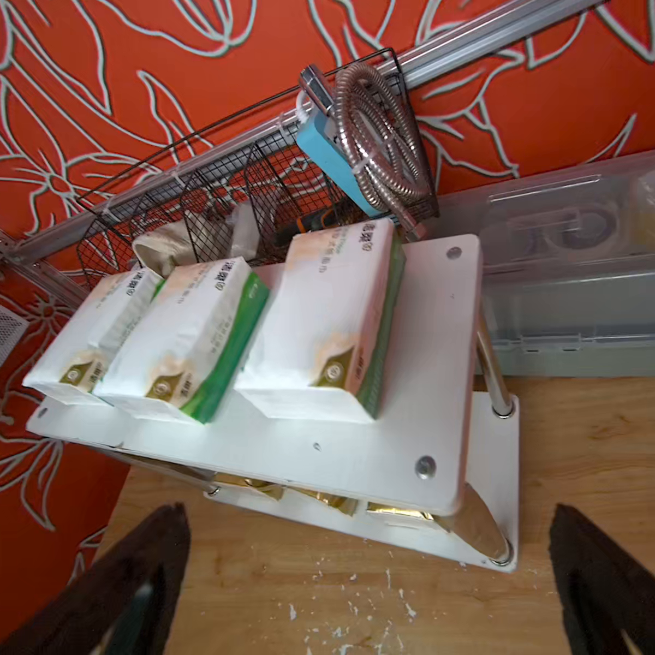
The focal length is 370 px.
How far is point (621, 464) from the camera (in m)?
0.468
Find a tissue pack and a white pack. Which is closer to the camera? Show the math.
Tissue pack: pixel (313, 371), depth ≈ 21.4 cm
White pack: pixel (65, 374), depth ≈ 33.6 cm
Depths: 21.4 < 33.6
Closer to the camera: tissue pack
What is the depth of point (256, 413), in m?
0.287
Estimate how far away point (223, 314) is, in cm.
30.8
